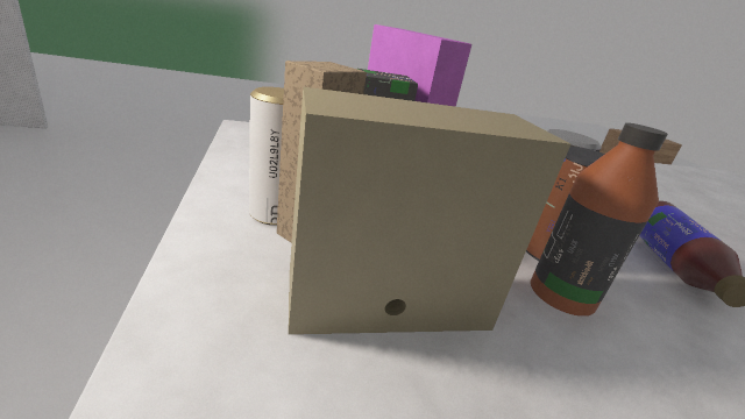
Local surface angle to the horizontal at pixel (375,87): 90°
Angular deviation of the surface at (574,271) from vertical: 0°
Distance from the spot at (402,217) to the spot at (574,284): 19.6 cm
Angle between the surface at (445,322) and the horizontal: 90°
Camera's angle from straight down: 63°
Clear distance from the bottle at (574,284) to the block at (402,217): 7.0 cm
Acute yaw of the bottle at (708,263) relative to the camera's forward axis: 4°
